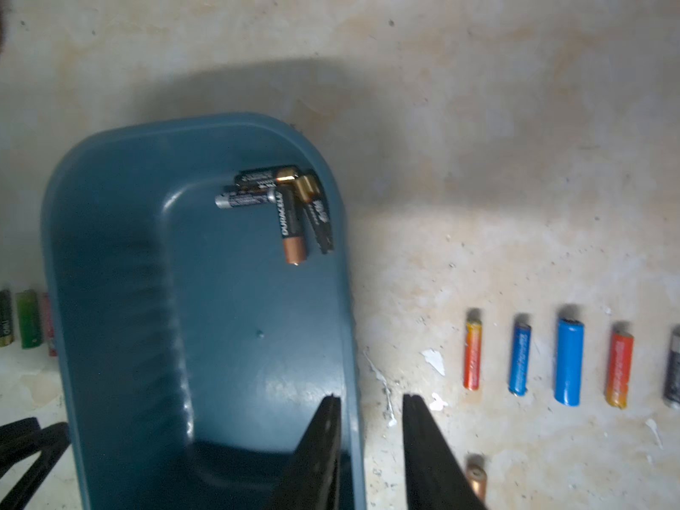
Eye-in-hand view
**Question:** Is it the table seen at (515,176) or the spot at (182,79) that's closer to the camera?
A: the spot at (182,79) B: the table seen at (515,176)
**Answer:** B

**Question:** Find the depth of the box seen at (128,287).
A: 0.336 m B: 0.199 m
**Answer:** B

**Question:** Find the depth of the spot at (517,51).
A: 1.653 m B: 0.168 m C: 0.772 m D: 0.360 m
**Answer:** B

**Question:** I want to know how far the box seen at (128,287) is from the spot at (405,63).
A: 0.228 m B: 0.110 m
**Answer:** A

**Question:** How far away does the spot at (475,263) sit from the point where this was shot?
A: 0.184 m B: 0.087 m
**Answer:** A

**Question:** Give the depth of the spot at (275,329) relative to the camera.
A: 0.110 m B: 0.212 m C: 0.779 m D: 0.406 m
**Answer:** B

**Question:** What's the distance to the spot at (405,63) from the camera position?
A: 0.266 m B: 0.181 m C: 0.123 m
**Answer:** B

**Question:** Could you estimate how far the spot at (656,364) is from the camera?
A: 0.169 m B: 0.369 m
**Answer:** A

